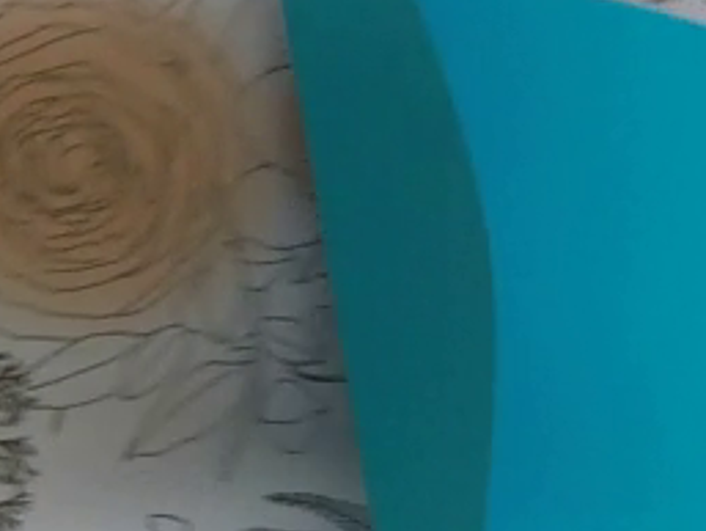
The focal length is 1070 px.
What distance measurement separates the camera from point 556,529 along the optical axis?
0.383ft

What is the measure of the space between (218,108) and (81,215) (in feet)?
0.072

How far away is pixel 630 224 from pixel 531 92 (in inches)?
0.76

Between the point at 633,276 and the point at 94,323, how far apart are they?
6.5 cm

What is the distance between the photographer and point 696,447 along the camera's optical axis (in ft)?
0.407

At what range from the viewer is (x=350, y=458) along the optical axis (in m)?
0.147

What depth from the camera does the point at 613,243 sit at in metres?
0.122

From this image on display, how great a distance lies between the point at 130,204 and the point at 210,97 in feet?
0.056

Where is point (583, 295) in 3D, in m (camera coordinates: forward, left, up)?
(0.120, -0.026, -0.003)

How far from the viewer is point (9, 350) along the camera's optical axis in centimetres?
13.0

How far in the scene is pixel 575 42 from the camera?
124 mm

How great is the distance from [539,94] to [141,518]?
71mm

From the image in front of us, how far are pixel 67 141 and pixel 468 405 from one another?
0.060m

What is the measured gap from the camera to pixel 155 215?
13.7cm

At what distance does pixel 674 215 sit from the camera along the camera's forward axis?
0.125 m

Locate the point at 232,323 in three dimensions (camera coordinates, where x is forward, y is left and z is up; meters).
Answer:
(0.140, 0.015, -0.007)

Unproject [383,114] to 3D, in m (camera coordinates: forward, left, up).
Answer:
(0.117, -0.003, 0.016)

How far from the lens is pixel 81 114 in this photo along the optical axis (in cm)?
13.3
